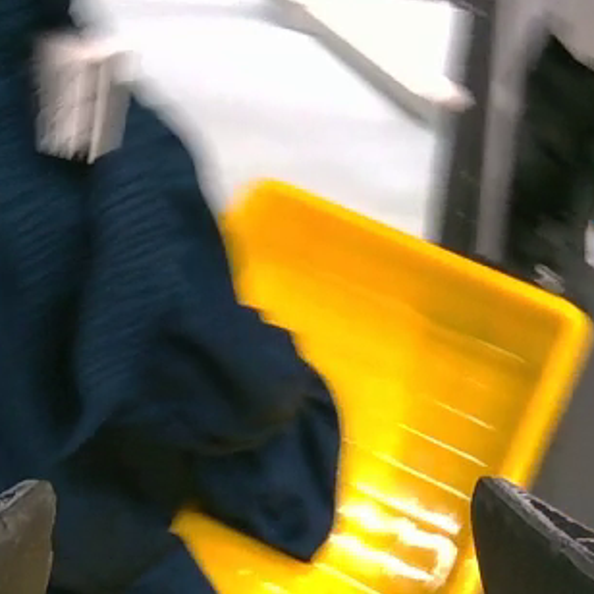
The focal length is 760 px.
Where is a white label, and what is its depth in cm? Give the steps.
Location: (85, 72)
Edge pixels: (39, 99), (128, 99)
Apparent span = 128 - 39 = 89 px
True span ≈ 2.6 cm
Distance = focal length × true span / apparent span = 760 × 2.6 / 89 = 22.2 cm
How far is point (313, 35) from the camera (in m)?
0.69
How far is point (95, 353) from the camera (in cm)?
25.2
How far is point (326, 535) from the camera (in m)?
0.47
